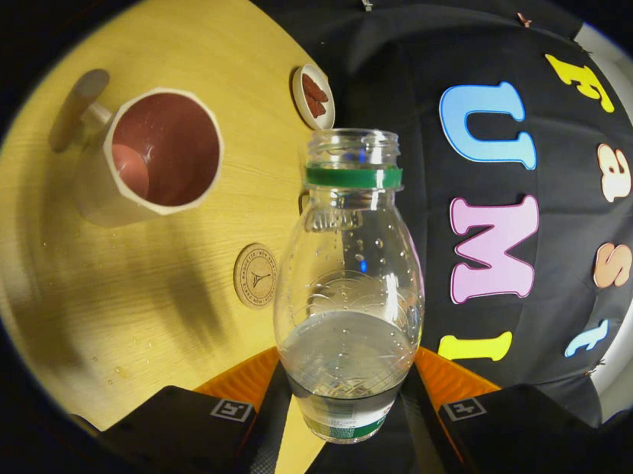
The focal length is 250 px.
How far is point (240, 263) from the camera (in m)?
0.288
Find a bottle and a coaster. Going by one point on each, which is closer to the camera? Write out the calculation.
Bottle: at (348, 278), depth ≈ 8.3 cm
Coaster: at (256, 275), depth ≈ 31.1 cm
Comparison: 8.3 < 31.1
Answer: bottle
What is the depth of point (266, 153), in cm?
38.0
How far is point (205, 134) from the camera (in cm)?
15.3
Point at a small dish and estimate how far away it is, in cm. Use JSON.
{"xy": [313, 96], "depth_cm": 52.2}
